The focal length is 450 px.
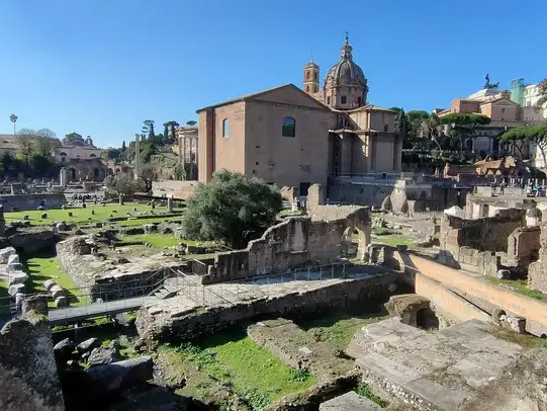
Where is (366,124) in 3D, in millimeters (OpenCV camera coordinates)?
(10364, -9031, 49735)

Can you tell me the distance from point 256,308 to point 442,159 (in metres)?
52.4

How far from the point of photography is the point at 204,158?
152 feet

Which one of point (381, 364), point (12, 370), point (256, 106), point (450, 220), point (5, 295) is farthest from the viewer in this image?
point (256, 106)

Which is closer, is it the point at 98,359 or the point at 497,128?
the point at 98,359

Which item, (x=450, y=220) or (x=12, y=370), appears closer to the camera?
(x=12, y=370)

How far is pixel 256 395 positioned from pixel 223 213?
11.4 m

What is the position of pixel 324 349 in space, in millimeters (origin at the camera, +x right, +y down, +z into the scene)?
(1053, 2965, 9288)

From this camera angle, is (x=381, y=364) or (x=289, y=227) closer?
(x=381, y=364)

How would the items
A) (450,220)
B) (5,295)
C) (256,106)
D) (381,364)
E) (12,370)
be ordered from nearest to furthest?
(12,370), (381,364), (5,295), (450,220), (256,106)

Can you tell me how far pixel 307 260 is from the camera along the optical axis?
52.3ft

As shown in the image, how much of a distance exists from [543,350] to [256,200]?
15.6m

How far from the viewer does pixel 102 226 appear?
85.3 feet

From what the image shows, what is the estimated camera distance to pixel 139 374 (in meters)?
8.03

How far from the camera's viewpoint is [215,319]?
1110cm

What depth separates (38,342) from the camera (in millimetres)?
6417

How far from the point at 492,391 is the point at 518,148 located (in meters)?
64.8

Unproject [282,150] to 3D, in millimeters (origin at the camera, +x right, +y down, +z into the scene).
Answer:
(927, -5269, 43224)

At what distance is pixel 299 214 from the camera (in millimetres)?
27921

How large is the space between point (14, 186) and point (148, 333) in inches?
1630

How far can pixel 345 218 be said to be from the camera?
1734 cm

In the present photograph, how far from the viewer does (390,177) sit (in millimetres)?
42253

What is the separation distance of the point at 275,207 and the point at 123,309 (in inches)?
386
